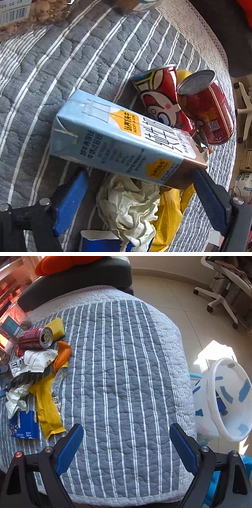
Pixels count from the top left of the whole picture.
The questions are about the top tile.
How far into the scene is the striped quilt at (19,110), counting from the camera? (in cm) around 11.1 cm
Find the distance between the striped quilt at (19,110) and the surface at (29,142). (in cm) around 2.8 cm
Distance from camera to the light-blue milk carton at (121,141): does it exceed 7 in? no
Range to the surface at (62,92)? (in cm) around 13.4 cm
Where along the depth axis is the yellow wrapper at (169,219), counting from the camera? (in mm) around 185 mm
